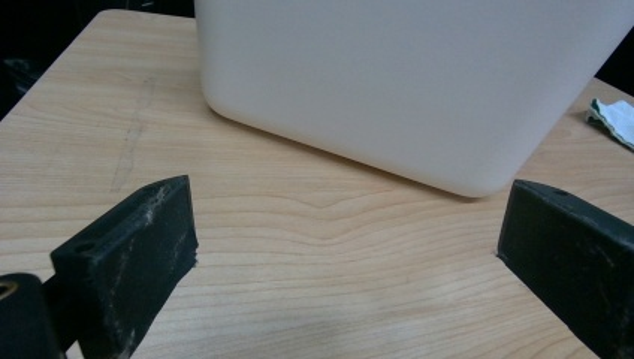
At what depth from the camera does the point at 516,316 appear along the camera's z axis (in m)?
0.172

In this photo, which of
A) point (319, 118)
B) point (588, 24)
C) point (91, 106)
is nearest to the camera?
point (588, 24)

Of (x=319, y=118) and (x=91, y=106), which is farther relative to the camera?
(x=91, y=106)

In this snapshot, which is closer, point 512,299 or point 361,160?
point 512,299

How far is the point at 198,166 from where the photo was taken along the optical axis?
0.215m

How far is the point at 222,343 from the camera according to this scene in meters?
0.136

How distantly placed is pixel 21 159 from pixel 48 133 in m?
0.027

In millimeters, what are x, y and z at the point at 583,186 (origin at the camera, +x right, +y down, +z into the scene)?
(238, 6, 287)

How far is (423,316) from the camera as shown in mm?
163

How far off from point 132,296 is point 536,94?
203 millimetres

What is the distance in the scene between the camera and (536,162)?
30.4 cm

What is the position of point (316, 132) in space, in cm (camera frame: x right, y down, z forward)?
(-0.1, -3.4, 23.1)

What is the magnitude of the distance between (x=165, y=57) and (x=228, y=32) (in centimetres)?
16.6

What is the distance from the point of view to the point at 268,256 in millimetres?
173

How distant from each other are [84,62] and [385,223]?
0.303 m

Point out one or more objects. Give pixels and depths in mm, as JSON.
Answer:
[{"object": "cloth", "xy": [615, 118], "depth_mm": 409}]

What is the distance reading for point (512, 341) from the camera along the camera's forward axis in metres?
0.160

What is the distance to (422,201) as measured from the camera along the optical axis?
0.230m
